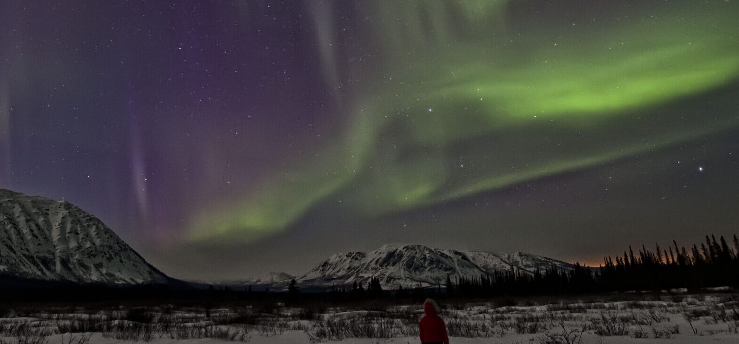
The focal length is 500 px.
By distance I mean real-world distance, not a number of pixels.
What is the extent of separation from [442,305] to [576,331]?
152 feet

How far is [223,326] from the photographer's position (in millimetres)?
27629

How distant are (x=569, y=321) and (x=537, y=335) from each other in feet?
27.8

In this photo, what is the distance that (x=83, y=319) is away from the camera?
29874 millimetres

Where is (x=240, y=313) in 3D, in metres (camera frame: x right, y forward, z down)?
(-10.74, 42.39, 11.59)

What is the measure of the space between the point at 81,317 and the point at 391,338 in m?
24.5

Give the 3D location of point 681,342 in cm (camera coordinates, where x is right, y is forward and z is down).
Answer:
(954, 1616, 519)

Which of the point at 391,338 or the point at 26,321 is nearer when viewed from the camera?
the point at 391,338

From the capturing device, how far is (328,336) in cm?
2152

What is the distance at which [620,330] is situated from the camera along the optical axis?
20.8 metres

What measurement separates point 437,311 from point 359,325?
61.1 feet

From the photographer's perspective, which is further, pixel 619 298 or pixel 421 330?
pixel 619 298

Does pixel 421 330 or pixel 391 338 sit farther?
pixel 391 338

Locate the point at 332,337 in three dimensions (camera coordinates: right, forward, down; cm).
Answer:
(-154, 2102, 667)

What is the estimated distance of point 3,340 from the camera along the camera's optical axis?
17.3m

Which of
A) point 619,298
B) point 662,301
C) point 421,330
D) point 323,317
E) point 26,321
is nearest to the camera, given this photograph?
point 421,330

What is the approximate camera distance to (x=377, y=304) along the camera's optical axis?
72444mm

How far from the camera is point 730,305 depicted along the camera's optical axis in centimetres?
3277

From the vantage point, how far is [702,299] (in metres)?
48.9

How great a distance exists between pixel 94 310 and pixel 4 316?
16.4m

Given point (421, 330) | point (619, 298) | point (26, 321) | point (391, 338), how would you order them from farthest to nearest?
point (619, 298)
point (26, 321)
point (391, 338)
point (421, 330)

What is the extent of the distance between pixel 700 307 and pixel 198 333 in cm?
3135

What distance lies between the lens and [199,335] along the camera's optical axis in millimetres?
21456
